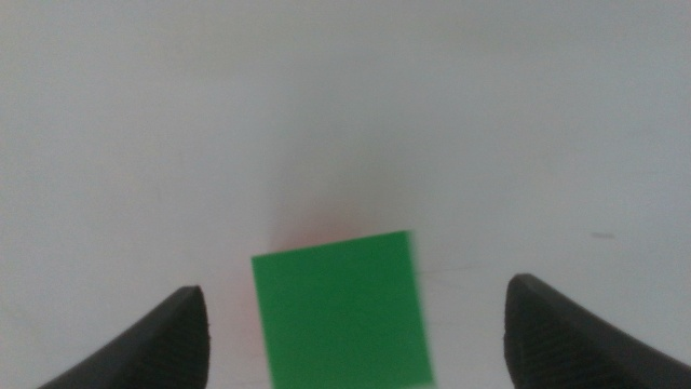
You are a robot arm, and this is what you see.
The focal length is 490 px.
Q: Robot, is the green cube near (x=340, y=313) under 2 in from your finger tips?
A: yes
